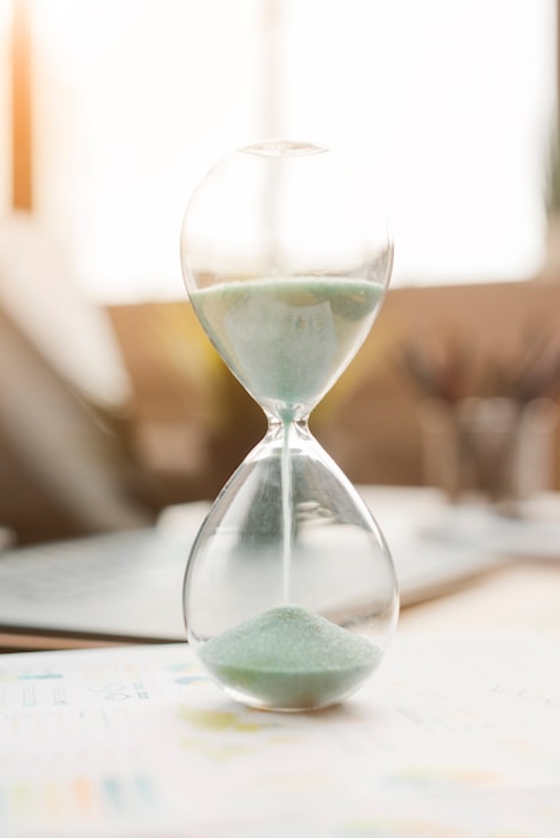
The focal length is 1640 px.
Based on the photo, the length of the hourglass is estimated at 15.0 cm.
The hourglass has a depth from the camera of 43.6 cm.
